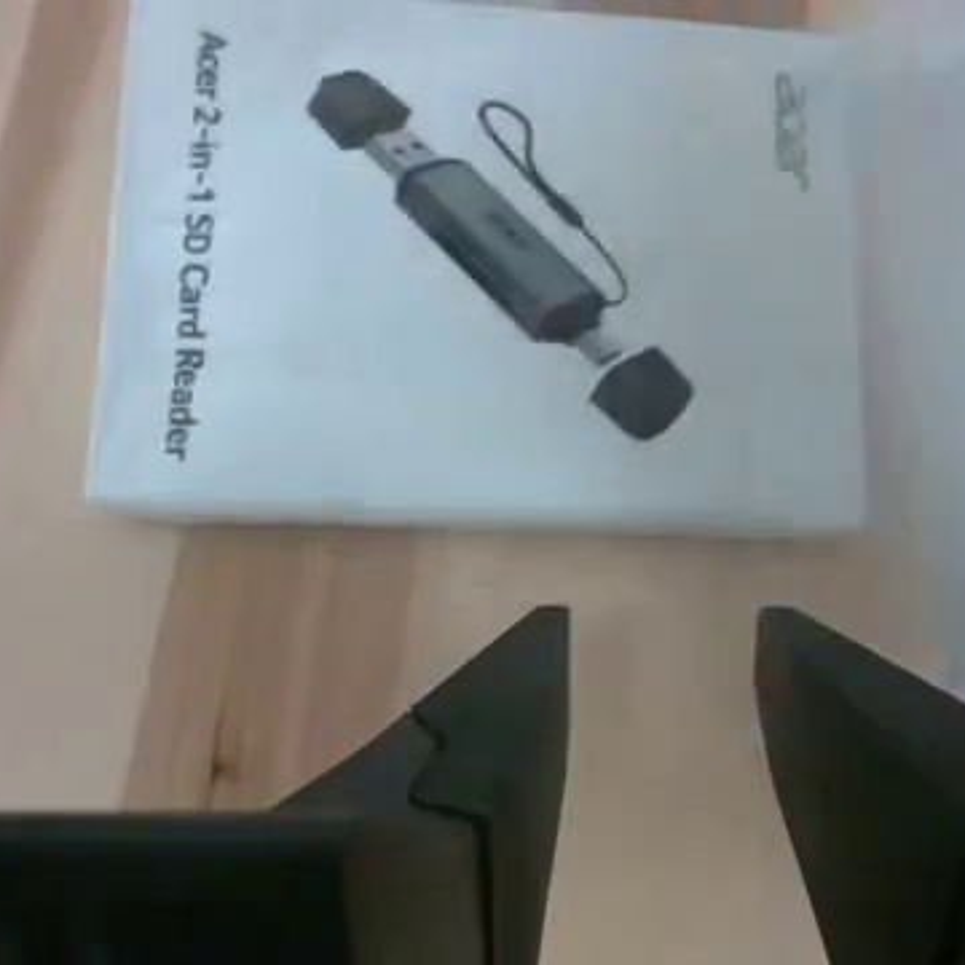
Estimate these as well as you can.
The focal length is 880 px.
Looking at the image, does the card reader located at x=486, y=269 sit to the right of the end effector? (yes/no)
no

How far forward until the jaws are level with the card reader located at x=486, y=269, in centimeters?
It's 4 centimeters.

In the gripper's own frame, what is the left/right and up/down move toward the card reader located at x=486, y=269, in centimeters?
Go 3 centimeters left and 4 centimeters up.

